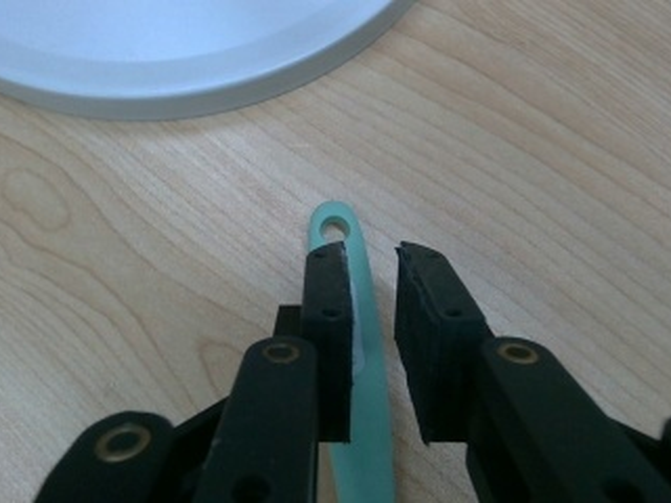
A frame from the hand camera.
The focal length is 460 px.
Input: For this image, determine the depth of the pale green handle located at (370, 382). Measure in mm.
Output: Roughly 98 mm from the viewpoint.
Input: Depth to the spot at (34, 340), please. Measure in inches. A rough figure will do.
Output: Estimated at 5 in.
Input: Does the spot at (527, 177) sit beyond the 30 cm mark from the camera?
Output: no
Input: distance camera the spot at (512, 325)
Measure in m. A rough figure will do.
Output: 0.13 m.
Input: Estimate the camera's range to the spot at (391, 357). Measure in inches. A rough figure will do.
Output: About 4 in from the camera.
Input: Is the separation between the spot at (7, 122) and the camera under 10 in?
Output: yes
